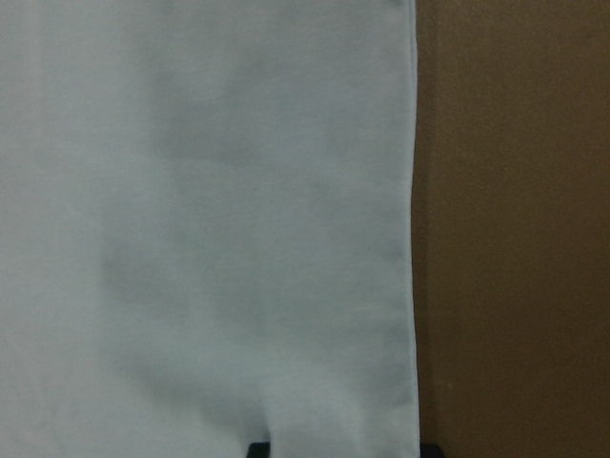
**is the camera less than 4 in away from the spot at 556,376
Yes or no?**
no

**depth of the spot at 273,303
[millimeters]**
Somewhere near 153 mm.

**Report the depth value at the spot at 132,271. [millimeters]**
I'd estimate 160 mm.

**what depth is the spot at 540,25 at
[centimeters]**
About 14.9 cm.

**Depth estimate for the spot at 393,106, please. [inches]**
Estimated at 6.0 in.

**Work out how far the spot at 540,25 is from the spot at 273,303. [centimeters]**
Roughly 13.2 cm in a straight line.

